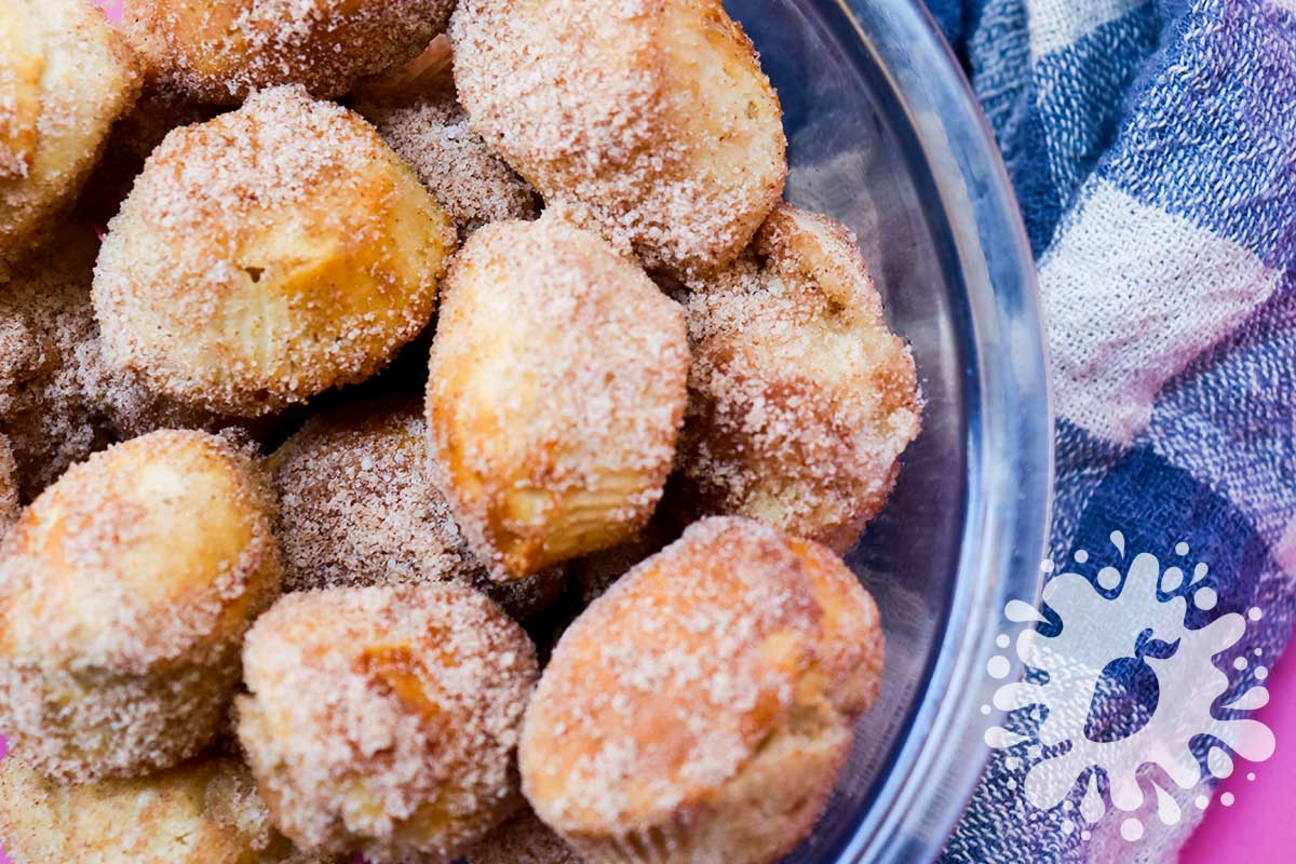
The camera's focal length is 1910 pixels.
[INFO] the baked doughnut ball seen at (270, 258) depth from viewpoint: 250 millimetres
[INFO] viewer distance to the sugar dusted pastry seen at (552, 394): 236 millimetres
[INFO] measured distance the baked doughnut ball seen at (270, 258) to the surface at (84, 593): 49 millimetres
[INFO] the surface at (652, 130) distance from viewpoint: 253 millimetres
[INFO] range to the surface at (84, 593): 237 millimetres
